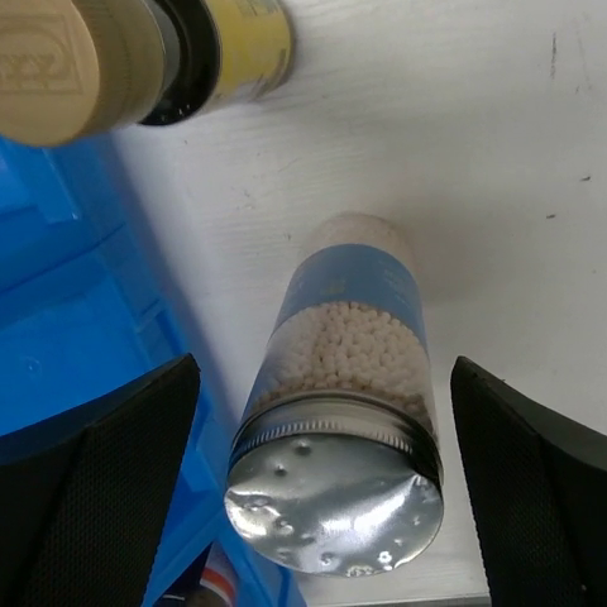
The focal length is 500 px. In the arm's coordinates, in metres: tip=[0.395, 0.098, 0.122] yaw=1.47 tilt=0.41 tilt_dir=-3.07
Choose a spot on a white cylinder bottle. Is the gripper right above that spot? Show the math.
White cylinder bottle: at (350, 380)
Going straight down, the gripper lands at: (323, 366)
Gap right in the picture ≈ 0.010 m
Gap up in the picture ≈ 0.011 m (measured parallel to the ground, though from here the point appears below the landing spot)
Picture right, in the arm's axes = (cos(yaw), sin(yaw)) = (cos(1.47), sin(1.47)) = (0.101, 0.995)
Picture up, in the arm's axes = (-sin(yaw), cos(yaw)) = (-0.995, 0.101)
Move = gap right × picture right + gap up × picture up = 0.010 × (0.101, 0.995) + 0.011 × (-0.995, 0.101) = (-0.010, 0.011) m
Target = tip + move = (0.395, 0.098) + (-0.010, 0.011) = (0.385, 0.109) m
Length of the move = √((-0.010)² + 0.011²) = 0.015 m
Lined up (within 0.02 m)? 0.015 < 0.02, so yes
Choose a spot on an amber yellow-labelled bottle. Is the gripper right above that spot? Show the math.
Amber yellow-labelled bottle: at (116, 57)
Going straight down, the gripper lands at: (323, 366)
Gap right in the picture ≈ -0.030 m
Gap up in the picture ≈ 0.083 m
Picture right, in the arm's axes = (cos(yaw), sin(yaw)) = (cos(1.47), sin(1.47)) = (0.101, 0.995)
Picture up, in the arm's axes = (-sin(yaw), cos(yaw)) = (-0.995, 0.101)
Move = gap right × picture right + gap up × picture up = -0.030 × (0.101, 0.995) + 0.083 × (-0.995, 0.101) = (-0.086, -0.021) m
Target = tip + move = (0.395, 0.098) + (-0.086, -0.021) = (0.309, 0.077) m
Length of the move = √((-0.086)² + (-0.021)²) = 0.089 m
Lined up (within 0.02 m)? 0.089 ≥ 0.02, so no
